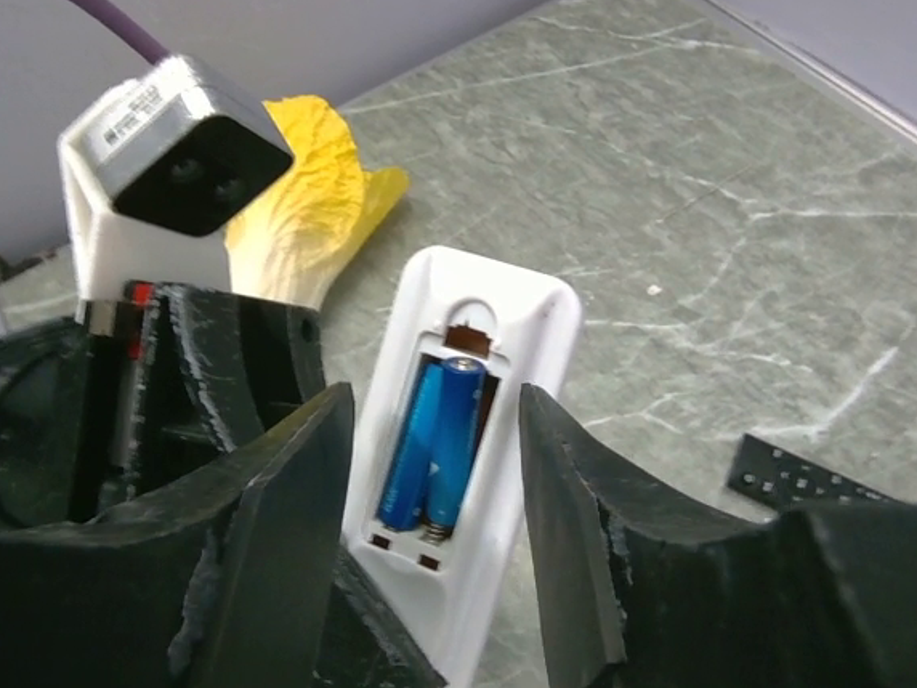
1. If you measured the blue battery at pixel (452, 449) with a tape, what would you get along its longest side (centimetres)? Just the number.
4.6
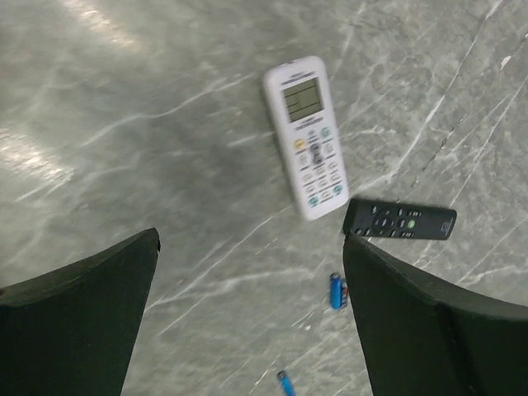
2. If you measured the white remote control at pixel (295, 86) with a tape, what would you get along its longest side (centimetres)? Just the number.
13.0
